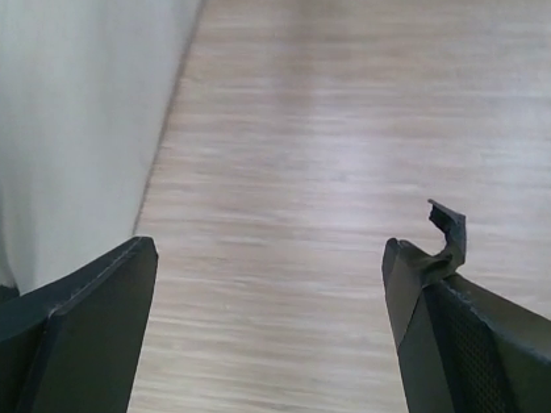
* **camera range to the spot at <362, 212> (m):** 0.312
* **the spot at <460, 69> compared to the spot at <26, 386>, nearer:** spot at <26, 386>
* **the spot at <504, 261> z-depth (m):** 0.305
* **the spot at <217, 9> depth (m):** 0.283
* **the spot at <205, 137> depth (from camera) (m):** 0.314
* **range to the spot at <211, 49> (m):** 0.293
